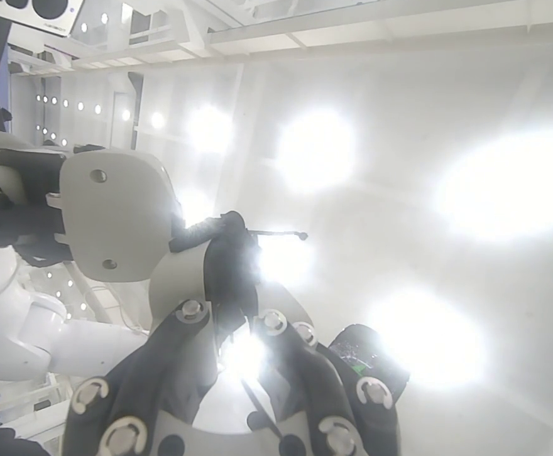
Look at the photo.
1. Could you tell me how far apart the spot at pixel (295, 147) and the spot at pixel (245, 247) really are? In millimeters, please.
About 5025 millimeters apart.
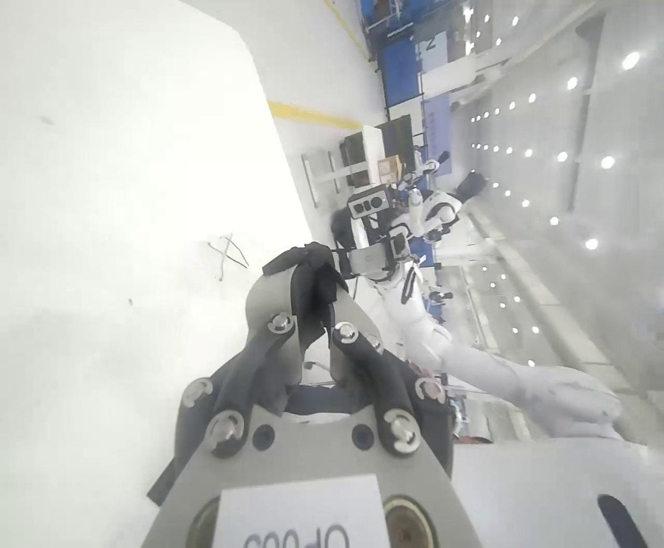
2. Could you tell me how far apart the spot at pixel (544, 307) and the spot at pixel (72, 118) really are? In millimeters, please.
About 6447 millimeters apart.
